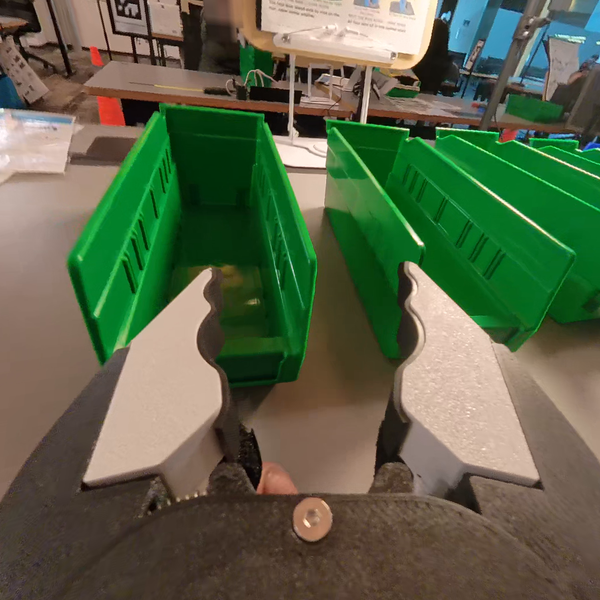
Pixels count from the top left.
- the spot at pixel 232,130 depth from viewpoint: 0.36 m
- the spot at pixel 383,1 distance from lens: 0.52 m
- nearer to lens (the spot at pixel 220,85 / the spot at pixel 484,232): the spot at pixel 484,232
